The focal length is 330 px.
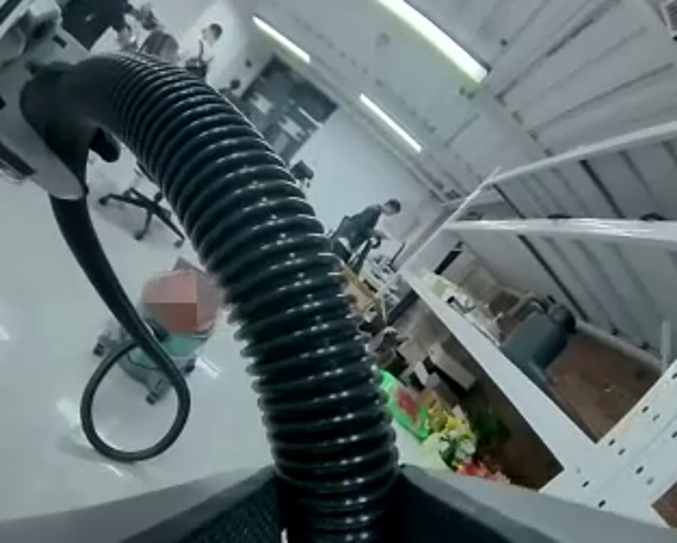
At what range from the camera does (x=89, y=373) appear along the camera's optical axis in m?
0.995

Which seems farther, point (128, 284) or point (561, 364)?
point (128, 284)

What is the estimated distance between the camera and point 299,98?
6.091 meters

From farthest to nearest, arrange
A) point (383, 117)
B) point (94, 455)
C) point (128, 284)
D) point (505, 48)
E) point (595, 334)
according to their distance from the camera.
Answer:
point (383, 117) → point (505, 48) → point (128, 284) → point (595, 334) → point (94, 455)

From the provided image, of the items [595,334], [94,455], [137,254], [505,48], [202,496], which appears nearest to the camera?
[202,496]

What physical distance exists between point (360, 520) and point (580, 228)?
90.4 cm

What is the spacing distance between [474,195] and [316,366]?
2.280 meters

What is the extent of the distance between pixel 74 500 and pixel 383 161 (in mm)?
6322

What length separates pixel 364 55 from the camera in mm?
4164

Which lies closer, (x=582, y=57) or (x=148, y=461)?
(x=148, y=461)

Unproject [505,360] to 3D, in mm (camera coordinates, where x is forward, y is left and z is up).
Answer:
(617, -345, -178)

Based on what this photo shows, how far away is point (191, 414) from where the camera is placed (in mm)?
1211

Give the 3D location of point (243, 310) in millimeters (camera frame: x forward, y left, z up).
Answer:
(95, 28, -11)

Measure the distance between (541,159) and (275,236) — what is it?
359.9 cm

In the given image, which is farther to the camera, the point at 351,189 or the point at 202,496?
the point at 351,189

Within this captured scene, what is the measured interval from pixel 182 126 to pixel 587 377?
4.983ft

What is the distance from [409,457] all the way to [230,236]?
3.454 feet

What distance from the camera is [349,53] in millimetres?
4413

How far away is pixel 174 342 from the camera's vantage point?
3.600 feet

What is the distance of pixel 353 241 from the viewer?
12.844 ft

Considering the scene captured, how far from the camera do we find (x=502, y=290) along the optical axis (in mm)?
2166

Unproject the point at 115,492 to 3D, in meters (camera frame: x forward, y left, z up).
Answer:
(0.727, 0.664, -0.628)

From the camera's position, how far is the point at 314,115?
20.060 ft
